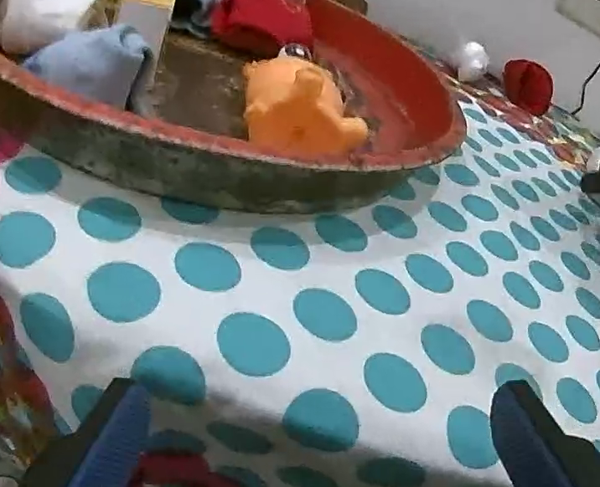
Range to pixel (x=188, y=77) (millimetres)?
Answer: 296mm or so.
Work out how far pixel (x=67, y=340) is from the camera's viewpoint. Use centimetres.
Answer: I'd say 15.8cm.
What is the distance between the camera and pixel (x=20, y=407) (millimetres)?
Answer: About 208mm from the camera.
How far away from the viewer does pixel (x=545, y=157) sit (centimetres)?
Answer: The depth is 42.6cm.
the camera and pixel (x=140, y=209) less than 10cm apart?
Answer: No
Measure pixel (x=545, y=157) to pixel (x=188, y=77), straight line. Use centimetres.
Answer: 31.8cm or so.
